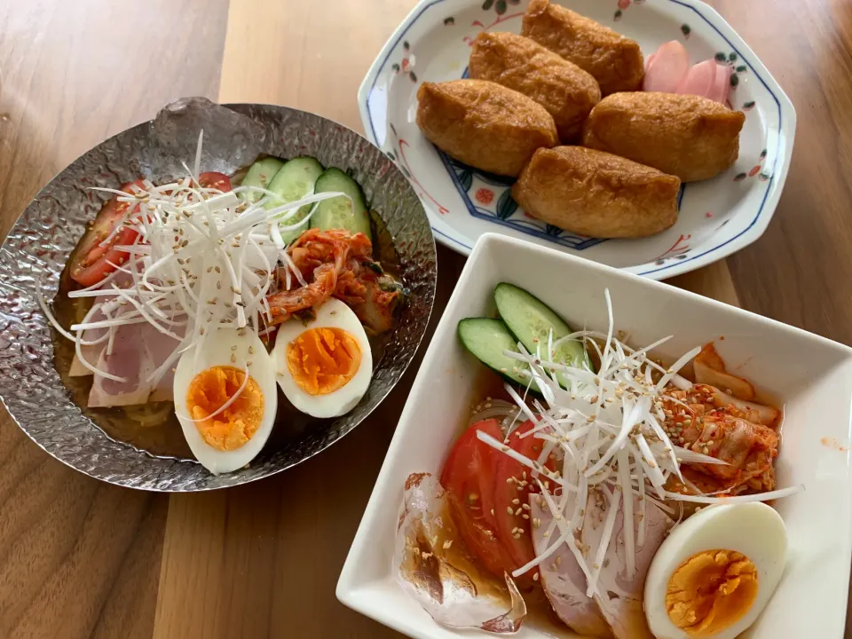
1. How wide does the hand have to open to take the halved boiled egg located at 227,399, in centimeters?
4.0 centimeters
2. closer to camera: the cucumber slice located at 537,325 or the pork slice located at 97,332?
the cucumber slice
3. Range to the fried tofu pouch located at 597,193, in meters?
0.346 meters
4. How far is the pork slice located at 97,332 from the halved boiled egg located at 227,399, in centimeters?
7.1 centimeters
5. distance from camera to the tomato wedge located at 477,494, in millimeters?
252 millimeters
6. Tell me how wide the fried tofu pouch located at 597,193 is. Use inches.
1.5 inches
